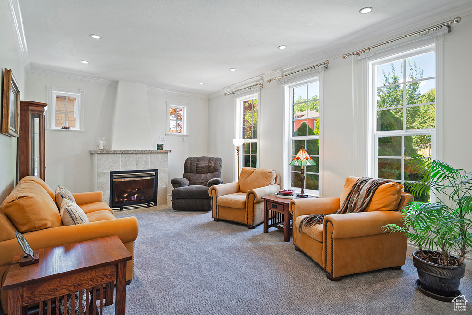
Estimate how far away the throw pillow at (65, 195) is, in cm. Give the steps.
Opposite edges: (58, 185), (59, 210)
Actual size ≈ 26.6 cm
Size in the image = √((59 - 58)² + (210 - 185)²) = 25 px
Focal length ≈ 250 px
Distance from the camera = focal length × actual size / size in the image = 250 × 26.6 / 25 = 266.0 cm
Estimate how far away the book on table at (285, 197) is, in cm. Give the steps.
Opposite edges: (277, 196), (295, 196)
Actual size ≈ 25.4 cm
Size in the image = 295 - 277 = 18 px
Distance from the camera = focal length × actual size / size in the image = 250 × 25.4 / 18 = 352.8 cm
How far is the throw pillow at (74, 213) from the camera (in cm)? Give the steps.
Opposite edges: (61, 217), (87, 217)
Actual size ≈ 20.9 cm
Size in the image = 87 - 61 = 26 px
Distance from the camera = focal length × actual size / size in the image = 250 × 20.9 / 26 = 201.0 cm
